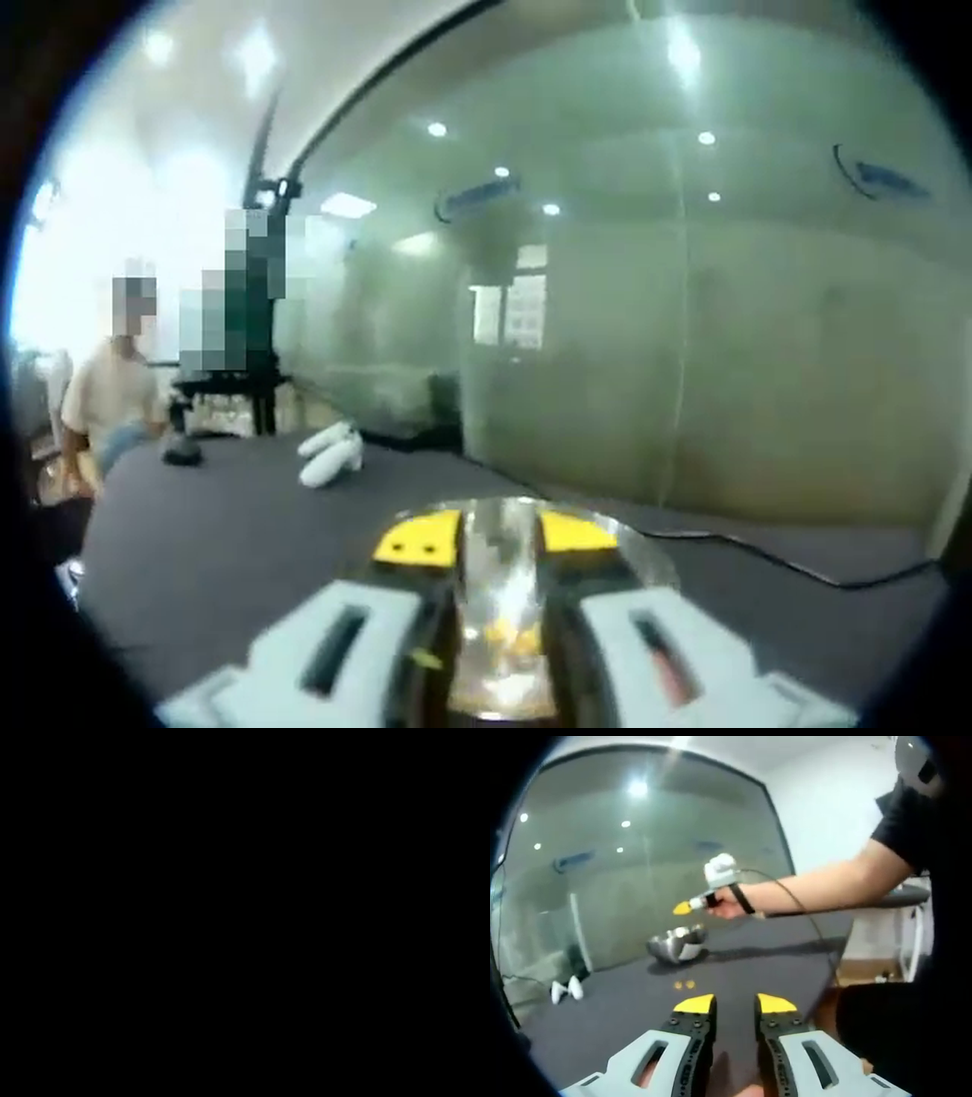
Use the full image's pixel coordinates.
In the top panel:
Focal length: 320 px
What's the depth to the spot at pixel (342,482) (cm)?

about 43 cm

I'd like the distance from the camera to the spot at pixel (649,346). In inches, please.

about 16 in

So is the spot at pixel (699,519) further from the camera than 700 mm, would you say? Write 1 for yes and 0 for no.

0

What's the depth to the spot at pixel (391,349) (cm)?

about 82 cm

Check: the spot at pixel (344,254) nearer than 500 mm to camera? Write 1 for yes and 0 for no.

0

